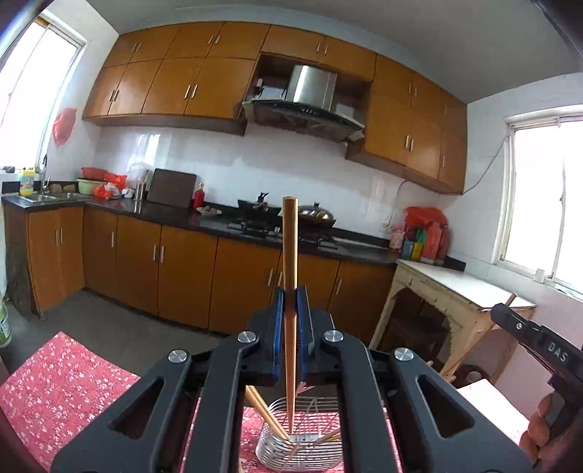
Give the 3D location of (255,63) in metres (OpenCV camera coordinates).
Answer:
(-0.255, -1.259, 1.271)

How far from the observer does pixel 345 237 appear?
1.911m

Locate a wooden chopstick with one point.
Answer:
[289, 254]

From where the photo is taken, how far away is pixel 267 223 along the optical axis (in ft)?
5.032

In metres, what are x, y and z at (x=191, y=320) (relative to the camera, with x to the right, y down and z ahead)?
(-0.674, 0.572, 1.337)

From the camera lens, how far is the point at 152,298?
1281mm

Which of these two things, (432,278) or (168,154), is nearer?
(432,278)

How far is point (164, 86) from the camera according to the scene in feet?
4.004

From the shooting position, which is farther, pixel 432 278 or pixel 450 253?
pixel 450 253

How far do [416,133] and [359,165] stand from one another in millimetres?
590

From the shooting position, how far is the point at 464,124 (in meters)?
1.496

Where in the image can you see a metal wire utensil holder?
[277,454]

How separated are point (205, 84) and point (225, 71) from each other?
0.175m

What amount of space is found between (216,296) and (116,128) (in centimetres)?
196.3

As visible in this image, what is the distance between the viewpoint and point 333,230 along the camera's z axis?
189.3 centimetres

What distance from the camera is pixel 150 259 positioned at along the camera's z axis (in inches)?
48.54

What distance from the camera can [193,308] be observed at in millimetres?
1321

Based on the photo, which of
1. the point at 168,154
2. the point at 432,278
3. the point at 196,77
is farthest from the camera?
the point at 168,154

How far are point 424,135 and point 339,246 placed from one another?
1.179 meters

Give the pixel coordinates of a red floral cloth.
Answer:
(54,382)

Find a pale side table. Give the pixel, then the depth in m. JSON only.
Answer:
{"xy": [455, 287], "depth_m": 0.847}
